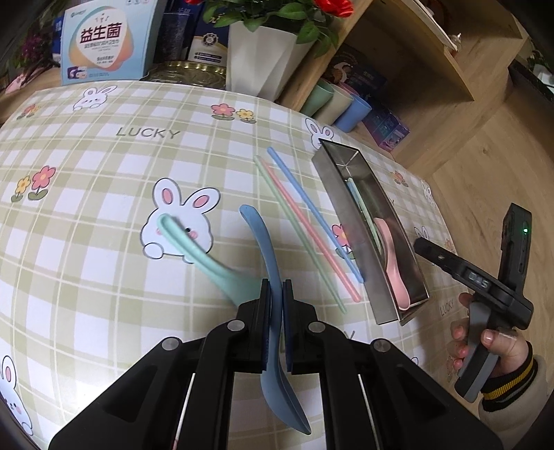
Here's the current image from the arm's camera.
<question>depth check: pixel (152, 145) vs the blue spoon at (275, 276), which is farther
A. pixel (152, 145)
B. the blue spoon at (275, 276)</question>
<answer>A</answer>
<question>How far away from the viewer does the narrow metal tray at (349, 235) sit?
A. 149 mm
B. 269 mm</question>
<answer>B</answer>
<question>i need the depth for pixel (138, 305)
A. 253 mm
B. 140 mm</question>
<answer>B</answer>
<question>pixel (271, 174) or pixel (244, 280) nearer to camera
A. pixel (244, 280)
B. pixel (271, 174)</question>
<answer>A</answer>
